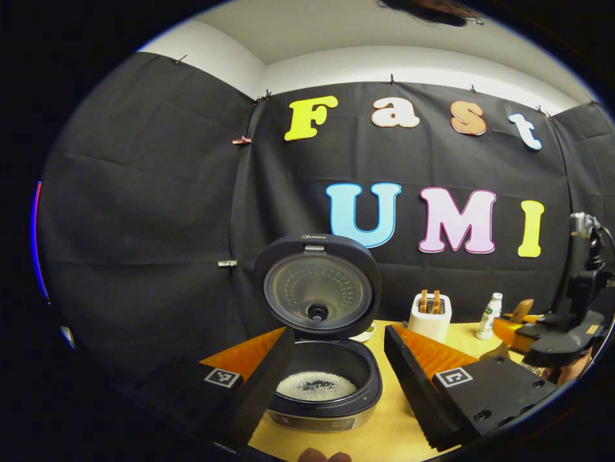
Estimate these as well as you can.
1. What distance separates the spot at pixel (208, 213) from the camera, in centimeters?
90.7
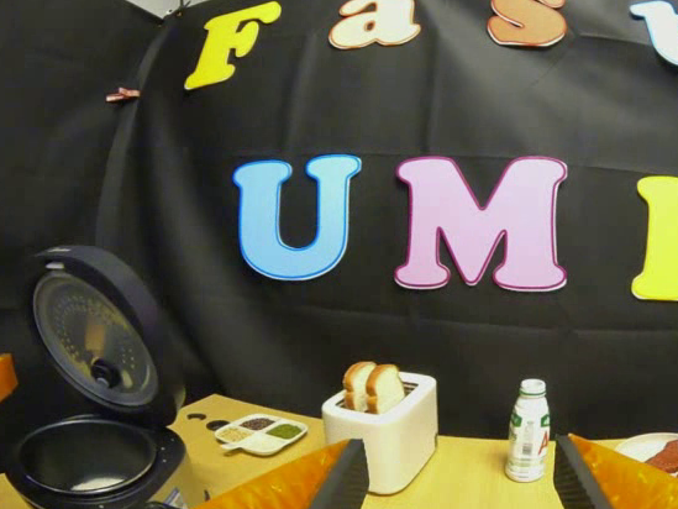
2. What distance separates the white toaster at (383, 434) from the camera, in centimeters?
49.1
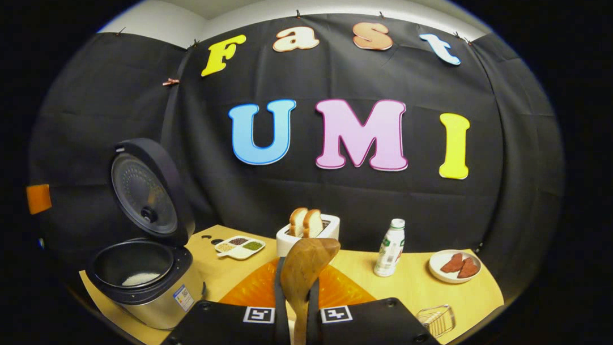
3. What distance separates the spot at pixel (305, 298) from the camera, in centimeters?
8.5
